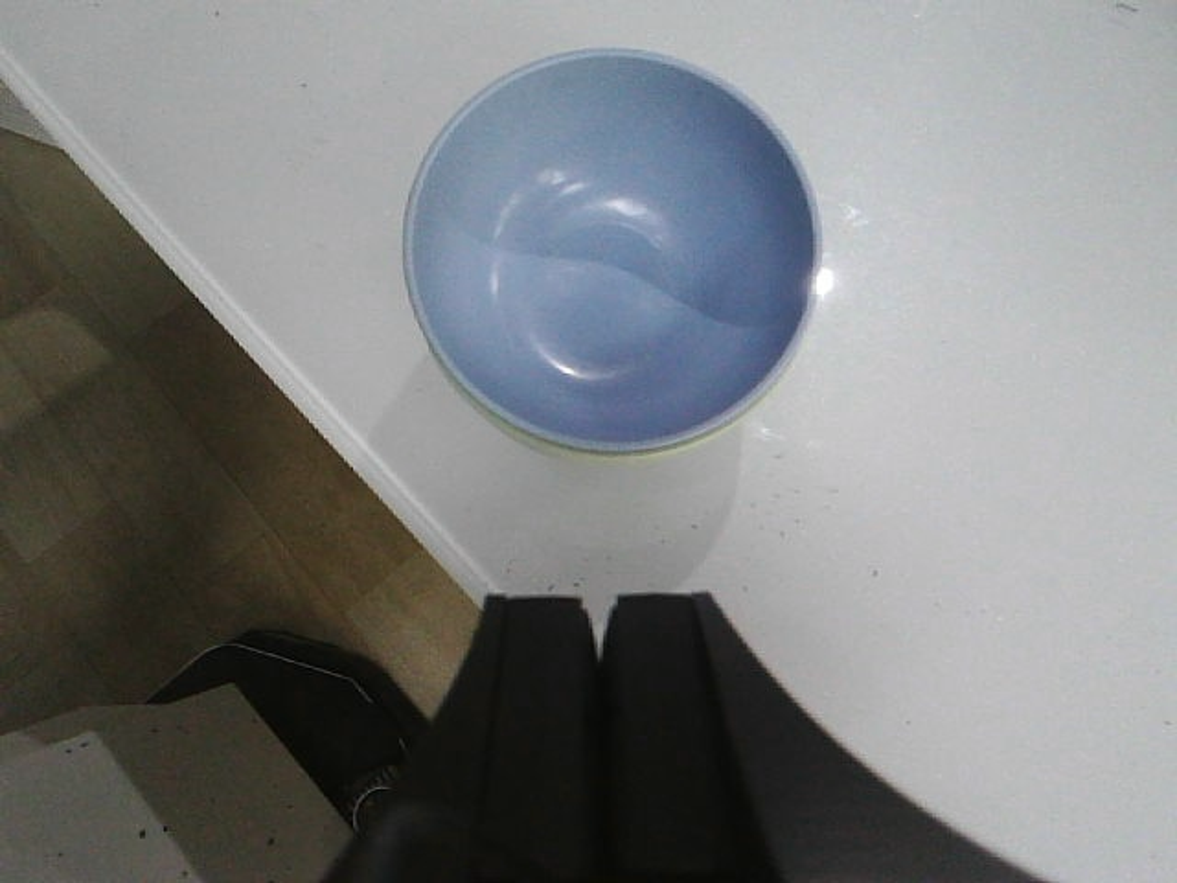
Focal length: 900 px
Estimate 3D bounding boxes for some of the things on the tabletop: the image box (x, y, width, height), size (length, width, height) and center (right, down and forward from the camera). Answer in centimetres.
- blue bowl: [405, 50, 412, 403]; [13.0, 11.7, 8.5]; [0.8, -5.7, 32.2] cm

